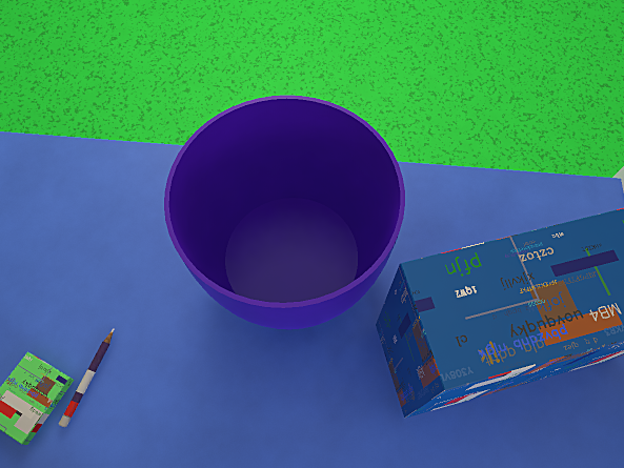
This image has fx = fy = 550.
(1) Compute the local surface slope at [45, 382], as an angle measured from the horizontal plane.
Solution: 0°.
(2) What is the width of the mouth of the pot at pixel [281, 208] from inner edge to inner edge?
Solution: 20.0 centimetres.
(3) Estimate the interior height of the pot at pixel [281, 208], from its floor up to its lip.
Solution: 15.3 centimetres.
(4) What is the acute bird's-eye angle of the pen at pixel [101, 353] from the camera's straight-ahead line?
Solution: 21°.
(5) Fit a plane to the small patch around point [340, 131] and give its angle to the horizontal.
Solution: 88°.
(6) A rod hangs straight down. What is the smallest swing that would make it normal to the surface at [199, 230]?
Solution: 79°.
